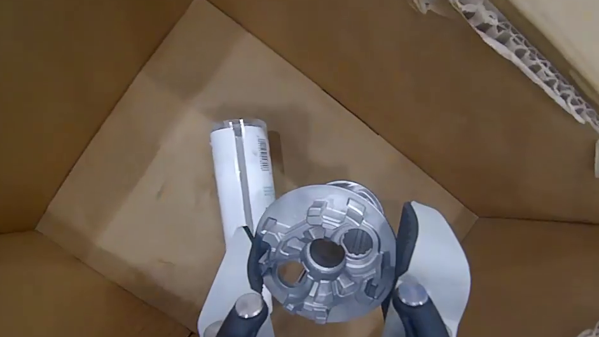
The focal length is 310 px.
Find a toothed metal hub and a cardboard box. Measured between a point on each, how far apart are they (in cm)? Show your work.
Toothed metal hub: pixel (323, 260), depth ~ 11.3 cm
Cardboard box: pixel (451, 38), depth ~ 11.6 cm
Offset in the image plane ~ 9.9 cm
Depth offset = 11.6 - 11.3 = 0.3 cm
Distance = sqrt(offset in the image plane**2 + depth offset**2) = sqrt(9.9**2 + 0.3**2) = 9.9 cm
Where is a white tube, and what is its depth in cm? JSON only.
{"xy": [243, 165], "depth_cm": 20.0}
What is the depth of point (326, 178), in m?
0.253
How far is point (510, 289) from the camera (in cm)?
19.8
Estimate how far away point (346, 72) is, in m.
0.194
